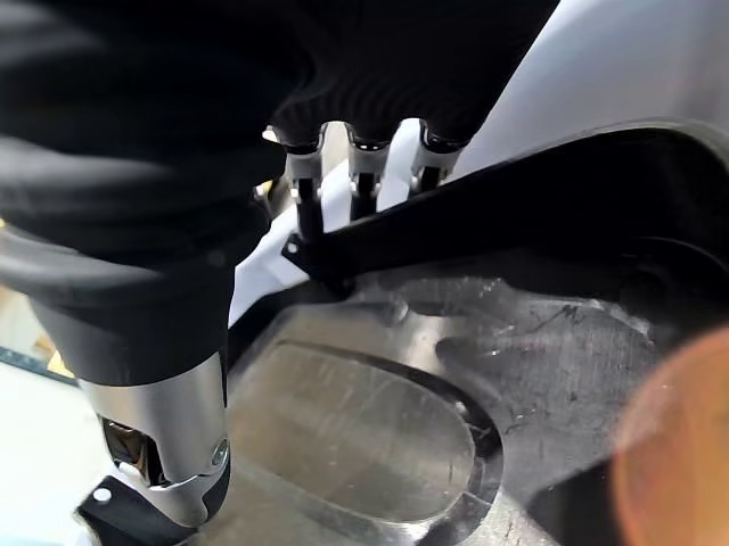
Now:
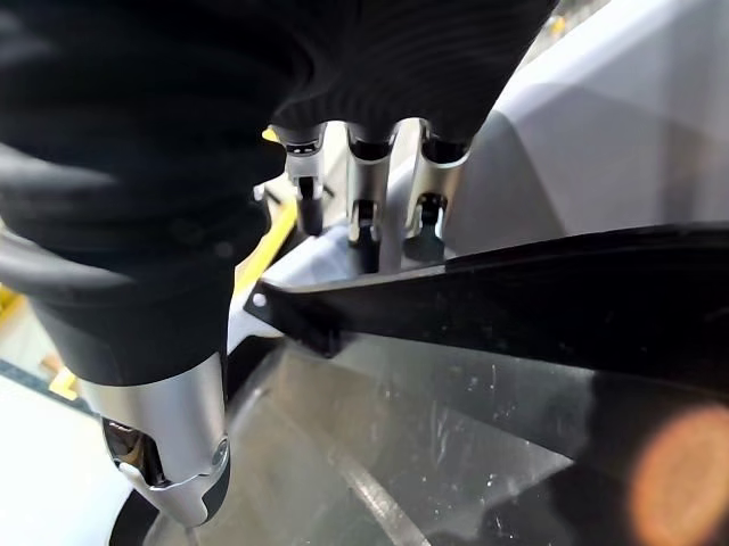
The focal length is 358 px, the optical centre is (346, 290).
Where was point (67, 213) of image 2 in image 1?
on the gripper
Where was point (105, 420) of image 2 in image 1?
on the gripper
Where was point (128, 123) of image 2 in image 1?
on the gripper
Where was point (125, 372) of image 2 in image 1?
on the gripper
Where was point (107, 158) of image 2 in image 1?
on the gripper
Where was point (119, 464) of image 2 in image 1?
on the gripper
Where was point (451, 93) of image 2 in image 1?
on the gripper
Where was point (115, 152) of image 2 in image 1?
on the gripper
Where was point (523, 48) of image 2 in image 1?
on the gripper
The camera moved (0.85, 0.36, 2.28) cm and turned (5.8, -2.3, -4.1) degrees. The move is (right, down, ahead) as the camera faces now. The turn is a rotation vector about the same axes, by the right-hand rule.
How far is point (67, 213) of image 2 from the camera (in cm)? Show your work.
Same point in image 1: it moves with the camera, so can't triangulate
Depth ≈ 4.6 cm
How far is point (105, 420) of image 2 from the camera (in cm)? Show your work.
Same point in image 1: it moves with the camera, so can't triangulate
Depth ≈ 7.4 cm
